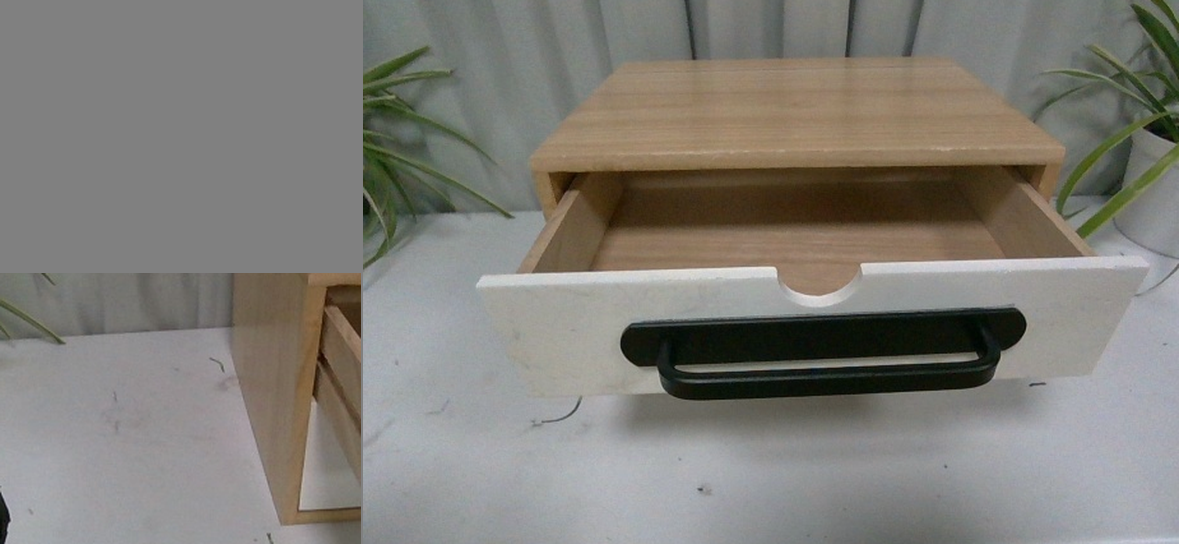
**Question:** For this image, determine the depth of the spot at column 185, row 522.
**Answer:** Approximately 43.7 cm.

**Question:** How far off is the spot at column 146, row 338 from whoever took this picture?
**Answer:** The depth is 66.6 cm.

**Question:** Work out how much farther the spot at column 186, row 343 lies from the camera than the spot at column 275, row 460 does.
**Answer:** The gap is 22.4 cm.

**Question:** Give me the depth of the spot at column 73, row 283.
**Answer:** That's 61.9 cm.

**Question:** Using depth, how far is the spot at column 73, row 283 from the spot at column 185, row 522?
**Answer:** I'd say 31.9 cm.

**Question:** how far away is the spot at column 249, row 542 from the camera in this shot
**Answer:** About 42.2 cm from the camera.

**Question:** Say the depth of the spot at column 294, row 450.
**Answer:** It's about 38.6 cm away.

